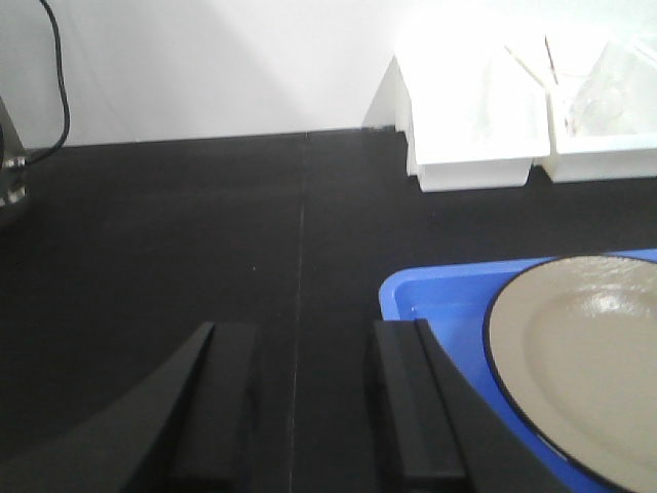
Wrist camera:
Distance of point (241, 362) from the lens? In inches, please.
Roughly 3.9 inches.

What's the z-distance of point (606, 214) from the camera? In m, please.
0.576 metres.

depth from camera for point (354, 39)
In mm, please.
Close to 741 millimetres.

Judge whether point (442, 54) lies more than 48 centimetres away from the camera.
yep

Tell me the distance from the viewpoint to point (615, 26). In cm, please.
Looks like 73.6 centimetres.

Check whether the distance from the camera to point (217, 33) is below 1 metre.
yep

